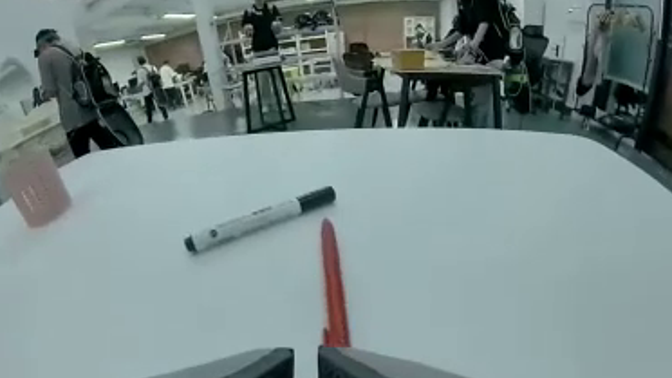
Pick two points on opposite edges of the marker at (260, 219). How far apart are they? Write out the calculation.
Actual size ≈ 14.5 cm
Opposite edges: (185, 247), (334, 192)
Size in pixels = √((334 − 185)² + (247 − 192)²) = 159 px
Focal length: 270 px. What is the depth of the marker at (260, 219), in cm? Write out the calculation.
Depth = focal length × actual size ÷ size in pixels = 270 × 14.5 ÷ 159 = 24.6 cm
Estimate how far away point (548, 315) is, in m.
0.137
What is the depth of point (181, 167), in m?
0.416
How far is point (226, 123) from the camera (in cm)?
370.0
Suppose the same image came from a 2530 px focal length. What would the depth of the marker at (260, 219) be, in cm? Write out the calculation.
Depth = focal length × actual size ÷ size in pixels = 2530 × 14.5 ÷ 159 = 230.7 cm
